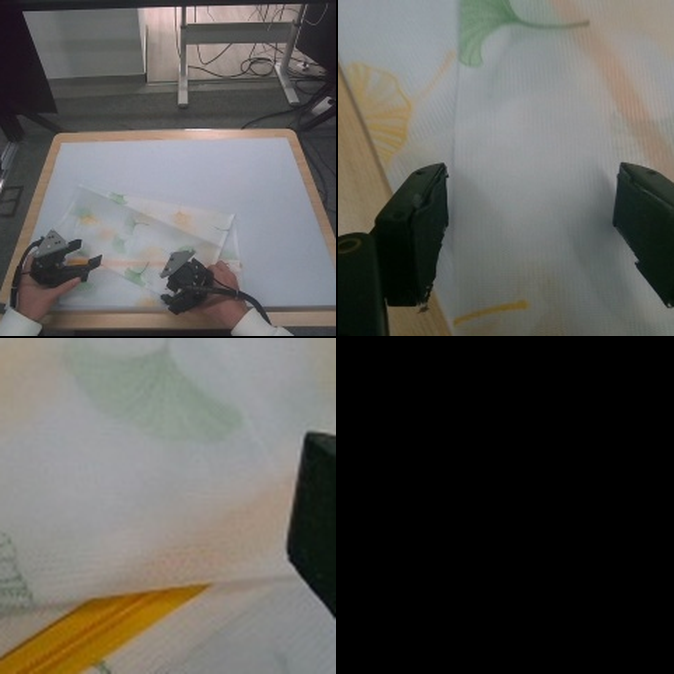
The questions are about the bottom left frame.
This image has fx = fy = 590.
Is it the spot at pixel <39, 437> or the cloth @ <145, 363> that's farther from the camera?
cloth @ <145, 363>
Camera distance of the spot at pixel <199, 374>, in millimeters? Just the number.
182
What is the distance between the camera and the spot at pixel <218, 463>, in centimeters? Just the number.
16.6
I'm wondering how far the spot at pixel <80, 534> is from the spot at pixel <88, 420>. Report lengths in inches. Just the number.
1.4
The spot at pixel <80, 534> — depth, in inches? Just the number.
5.6
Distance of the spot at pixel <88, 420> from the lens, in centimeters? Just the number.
16.2
